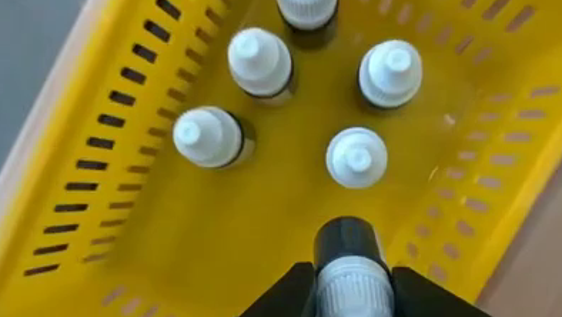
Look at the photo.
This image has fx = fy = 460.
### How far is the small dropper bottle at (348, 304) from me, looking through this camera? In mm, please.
Somewhere near 88 mm.

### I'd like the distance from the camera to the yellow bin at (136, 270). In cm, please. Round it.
Close to 17 cm.

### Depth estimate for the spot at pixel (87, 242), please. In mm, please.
Depth: 151 mm.

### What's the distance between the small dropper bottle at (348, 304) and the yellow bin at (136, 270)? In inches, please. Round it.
About 4 in, straight-line.

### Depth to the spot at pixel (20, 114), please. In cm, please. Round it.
108 cm or so.

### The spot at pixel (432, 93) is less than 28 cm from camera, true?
yes

